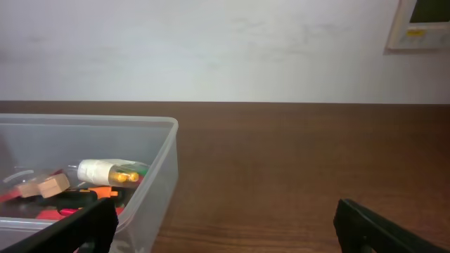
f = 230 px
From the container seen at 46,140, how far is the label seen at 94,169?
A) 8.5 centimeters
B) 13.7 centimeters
B
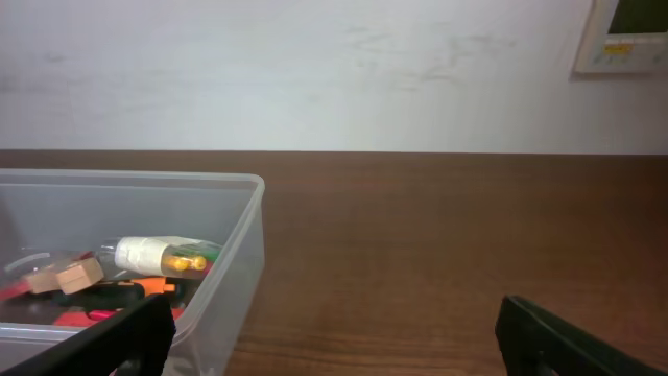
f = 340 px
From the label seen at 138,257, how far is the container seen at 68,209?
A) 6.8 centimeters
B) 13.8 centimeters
B
